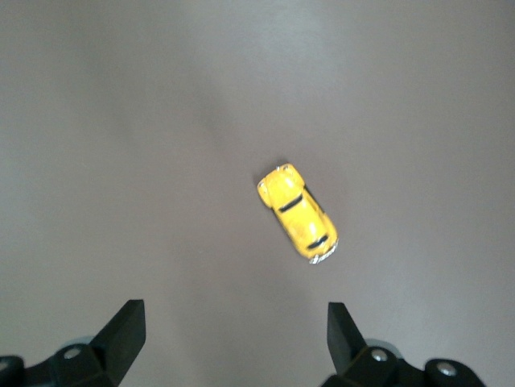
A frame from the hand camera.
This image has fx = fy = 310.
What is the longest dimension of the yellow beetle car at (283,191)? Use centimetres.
10.8 centimetres.
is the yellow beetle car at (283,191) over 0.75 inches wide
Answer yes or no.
Yes.
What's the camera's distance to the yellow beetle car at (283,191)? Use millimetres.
314 millimetres.
